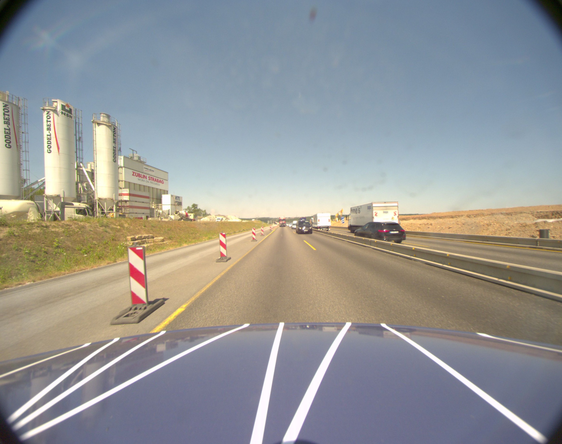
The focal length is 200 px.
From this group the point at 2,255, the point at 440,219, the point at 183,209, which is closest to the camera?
the point at 2,255

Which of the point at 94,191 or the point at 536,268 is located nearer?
the point at 536,268

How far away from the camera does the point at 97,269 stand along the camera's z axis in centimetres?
852

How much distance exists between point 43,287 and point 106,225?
1118 centimetres

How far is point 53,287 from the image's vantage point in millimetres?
5829

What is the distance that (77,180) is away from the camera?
1168 inches

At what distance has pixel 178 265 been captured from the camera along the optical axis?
8434 millimetres

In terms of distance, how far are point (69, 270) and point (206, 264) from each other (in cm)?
514

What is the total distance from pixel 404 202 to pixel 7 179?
156 ft

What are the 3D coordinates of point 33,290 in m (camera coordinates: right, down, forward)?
(-7.19, 1.90, 5.71)

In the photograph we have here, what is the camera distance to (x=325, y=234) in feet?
74.2

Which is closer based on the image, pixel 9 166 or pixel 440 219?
pixel 9 166

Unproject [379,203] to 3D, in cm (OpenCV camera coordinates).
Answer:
(905, -193, 1828)

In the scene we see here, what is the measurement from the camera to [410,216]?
63359 mm

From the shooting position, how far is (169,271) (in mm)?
7424

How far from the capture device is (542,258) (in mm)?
7766

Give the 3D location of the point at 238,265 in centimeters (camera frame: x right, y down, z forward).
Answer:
(-177, 167, 795)

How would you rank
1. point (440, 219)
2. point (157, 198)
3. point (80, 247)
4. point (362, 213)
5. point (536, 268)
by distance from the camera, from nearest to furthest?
1. point (536, 268)
2. point (80, 247)
3. point (362, 213)
4. point (440, 219)
5. point (157, 198)

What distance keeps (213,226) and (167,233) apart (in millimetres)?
15445

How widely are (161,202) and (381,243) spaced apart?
63224 mm

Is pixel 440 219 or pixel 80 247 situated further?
pixel 440 219

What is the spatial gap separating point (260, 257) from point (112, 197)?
1354 inches

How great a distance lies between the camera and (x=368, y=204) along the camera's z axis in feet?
66.0
